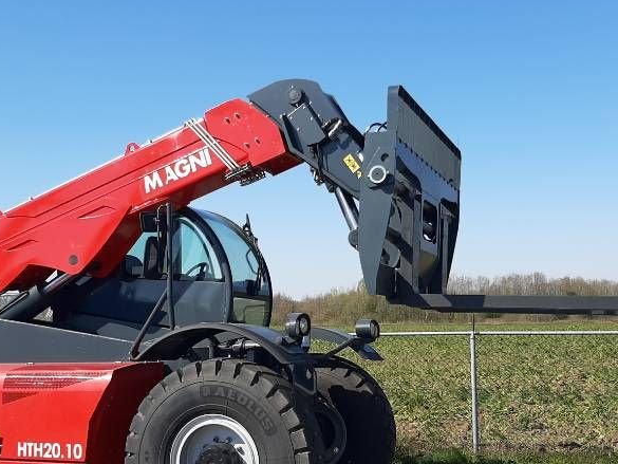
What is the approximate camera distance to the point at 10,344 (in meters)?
6.81

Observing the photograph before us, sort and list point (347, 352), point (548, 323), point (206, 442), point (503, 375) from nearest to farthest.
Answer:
point (206, 442), point (347, 352), point (503, 375), point (548, 323)

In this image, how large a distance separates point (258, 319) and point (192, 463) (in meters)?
1.94

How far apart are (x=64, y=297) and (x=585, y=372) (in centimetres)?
1309

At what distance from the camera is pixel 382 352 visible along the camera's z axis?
2200 centimetres

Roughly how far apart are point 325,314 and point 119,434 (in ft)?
20.7

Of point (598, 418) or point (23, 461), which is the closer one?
point (23, 461)

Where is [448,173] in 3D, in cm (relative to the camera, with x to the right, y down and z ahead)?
(106, -44, 702)

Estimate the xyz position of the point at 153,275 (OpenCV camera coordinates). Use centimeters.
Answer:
(-121, 34, 703)

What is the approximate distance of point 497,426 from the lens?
1182 cm

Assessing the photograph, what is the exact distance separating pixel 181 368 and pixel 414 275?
1.69 meters

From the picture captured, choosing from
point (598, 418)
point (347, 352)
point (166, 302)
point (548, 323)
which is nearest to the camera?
point (166, 302)

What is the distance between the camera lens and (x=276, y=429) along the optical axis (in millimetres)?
5385

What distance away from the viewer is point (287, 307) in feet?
34.6

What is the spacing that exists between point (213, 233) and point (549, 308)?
2.68m

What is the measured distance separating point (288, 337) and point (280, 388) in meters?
0.77

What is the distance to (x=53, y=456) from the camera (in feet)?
19.2

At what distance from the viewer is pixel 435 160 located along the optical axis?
6.83 m

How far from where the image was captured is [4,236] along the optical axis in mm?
7210

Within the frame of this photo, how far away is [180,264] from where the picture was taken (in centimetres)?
695

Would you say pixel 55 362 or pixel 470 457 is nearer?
pixel 55 362

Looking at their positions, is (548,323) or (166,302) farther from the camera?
(548,323)

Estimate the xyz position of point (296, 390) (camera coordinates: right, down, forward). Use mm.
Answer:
(-80, 1000, 5695)
